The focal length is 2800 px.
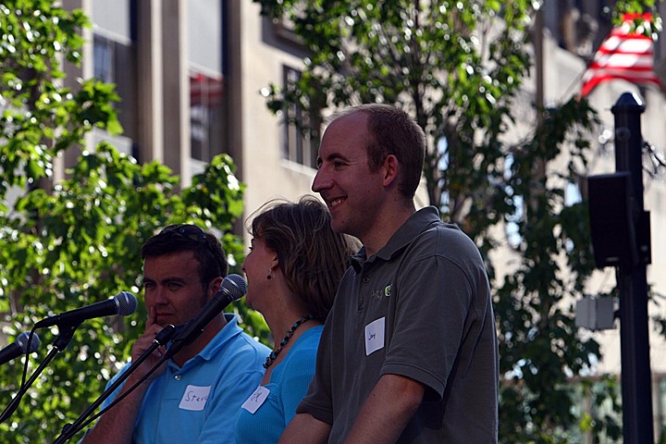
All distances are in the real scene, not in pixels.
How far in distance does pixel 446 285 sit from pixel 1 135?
38.2 ft

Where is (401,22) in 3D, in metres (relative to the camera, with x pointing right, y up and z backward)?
(0.59, 1.71, -24.00)

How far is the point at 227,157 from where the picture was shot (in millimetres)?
19391

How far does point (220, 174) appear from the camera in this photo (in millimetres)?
19141

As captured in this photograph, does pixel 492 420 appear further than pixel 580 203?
No

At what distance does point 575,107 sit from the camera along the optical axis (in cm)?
2337

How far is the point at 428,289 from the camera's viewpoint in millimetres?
7473

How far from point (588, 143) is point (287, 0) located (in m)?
2.96

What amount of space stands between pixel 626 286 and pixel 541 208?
7.68 meters

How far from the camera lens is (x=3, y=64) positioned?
19.7 meters

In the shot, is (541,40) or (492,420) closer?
(492,420)

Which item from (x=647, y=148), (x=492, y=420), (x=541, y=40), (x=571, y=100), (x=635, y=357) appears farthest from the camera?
(x=541, y=40)

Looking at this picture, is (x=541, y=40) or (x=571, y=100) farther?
(x=541, y=40)

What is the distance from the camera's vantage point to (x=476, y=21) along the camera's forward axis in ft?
82.7

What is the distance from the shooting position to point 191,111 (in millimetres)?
41031

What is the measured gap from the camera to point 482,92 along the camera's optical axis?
77.0 ft

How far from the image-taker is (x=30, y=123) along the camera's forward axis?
19109 millimetres

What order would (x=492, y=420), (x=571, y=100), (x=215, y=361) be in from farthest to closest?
(x=571, y=100) > (x=215, y=361) > (x=492, y=420)

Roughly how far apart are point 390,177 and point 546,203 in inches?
606

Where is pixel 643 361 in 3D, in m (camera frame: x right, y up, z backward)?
(1.73, -0.77, -15.59)

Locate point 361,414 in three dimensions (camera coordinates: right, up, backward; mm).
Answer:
(74, -507, -7367)

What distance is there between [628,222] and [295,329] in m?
5.26

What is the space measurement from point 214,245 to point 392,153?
12.1 ft
